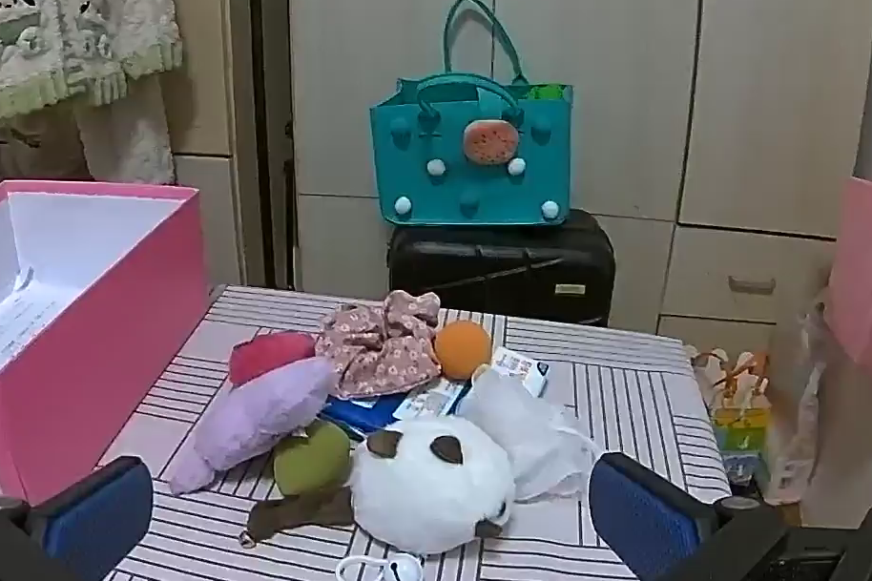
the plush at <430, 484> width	85 mm
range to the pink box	365 mm
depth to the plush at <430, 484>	346 mm
